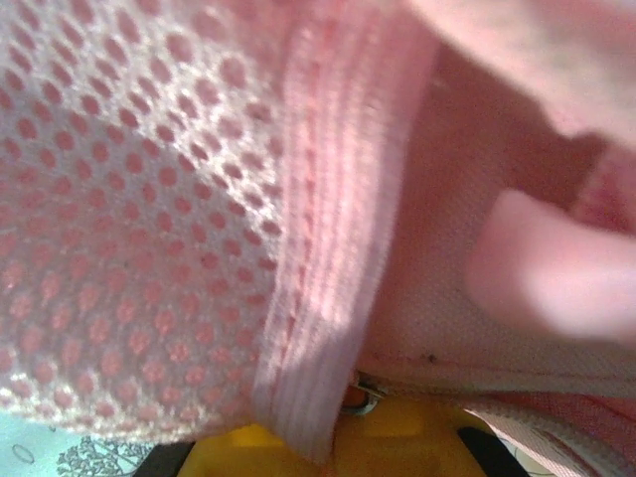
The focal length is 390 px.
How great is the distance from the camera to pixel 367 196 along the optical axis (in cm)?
7.1

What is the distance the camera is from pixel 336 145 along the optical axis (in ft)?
0.235

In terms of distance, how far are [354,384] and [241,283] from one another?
0.028 m

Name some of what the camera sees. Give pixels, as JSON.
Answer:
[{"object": "small metal ring", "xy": [360, 398]}]

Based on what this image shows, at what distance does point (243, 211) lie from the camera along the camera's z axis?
7.5cm

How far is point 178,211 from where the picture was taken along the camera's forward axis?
0.242ft

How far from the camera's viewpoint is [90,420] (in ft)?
0.220

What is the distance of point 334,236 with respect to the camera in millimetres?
72

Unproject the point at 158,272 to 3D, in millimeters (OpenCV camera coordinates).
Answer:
(-30, 6, 72)

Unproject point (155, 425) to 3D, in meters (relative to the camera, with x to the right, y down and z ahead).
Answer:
(-0.028, 0.032, 0.066)

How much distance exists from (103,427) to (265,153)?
0.057 m

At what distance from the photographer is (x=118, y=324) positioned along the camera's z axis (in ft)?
0.226

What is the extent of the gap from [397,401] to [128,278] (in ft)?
0.178

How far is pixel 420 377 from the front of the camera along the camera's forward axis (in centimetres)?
7.0
